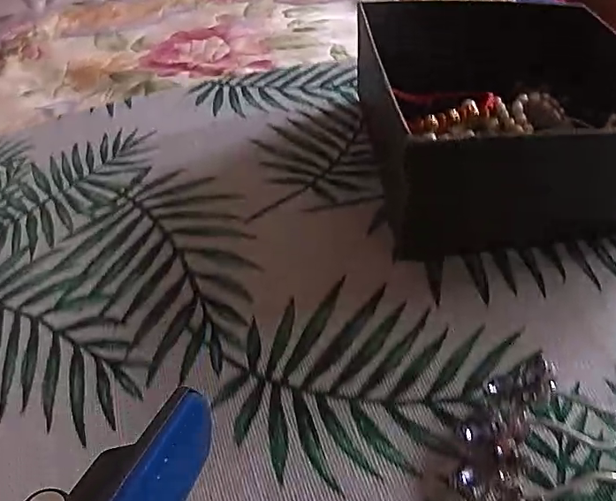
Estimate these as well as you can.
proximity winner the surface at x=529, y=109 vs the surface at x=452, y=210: The surface at x=452, y=210
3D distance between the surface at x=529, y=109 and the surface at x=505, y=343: 12cm
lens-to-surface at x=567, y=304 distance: 18cm
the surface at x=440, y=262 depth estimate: 20cm
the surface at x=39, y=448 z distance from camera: 16cm
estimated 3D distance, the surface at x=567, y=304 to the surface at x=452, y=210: 6cm
